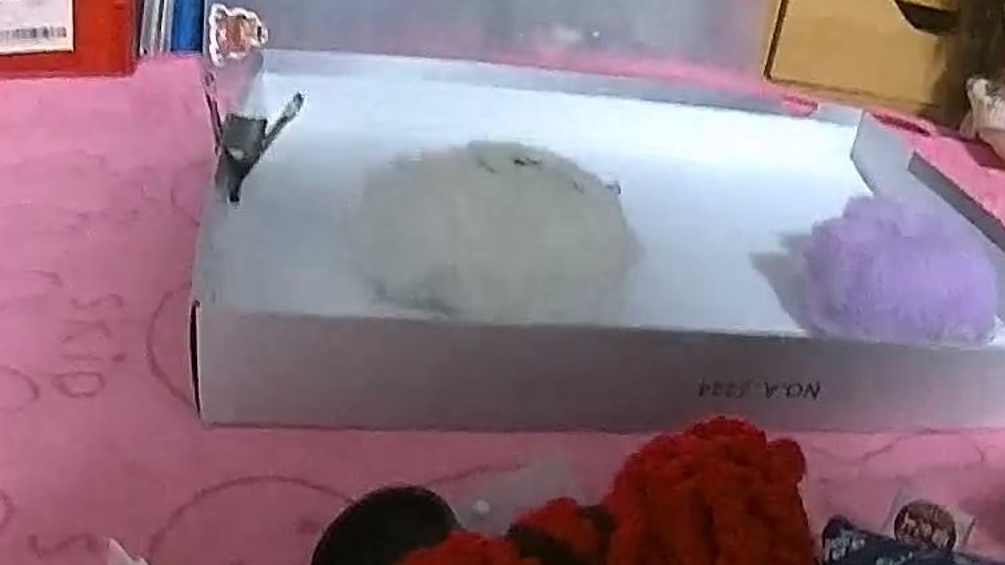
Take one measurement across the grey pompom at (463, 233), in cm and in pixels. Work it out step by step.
True size ≈ 8.8 cm
Edge pixels: (353, 233), (633, 233)
Size in pixels = 633 − 353 = 280 px
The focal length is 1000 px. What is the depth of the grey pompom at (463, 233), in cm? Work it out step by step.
Distance = focal length × true size / size in pixels = 1000 × 8.8 / 280 = 31.4 cm
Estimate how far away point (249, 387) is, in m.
0.241
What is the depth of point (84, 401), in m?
0.241
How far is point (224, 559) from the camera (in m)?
0.207
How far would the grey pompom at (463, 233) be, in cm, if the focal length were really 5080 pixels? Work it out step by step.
Distance = focal length × true size / size in pixels = 5080 × 8.8 / 280 = 159.7 cm
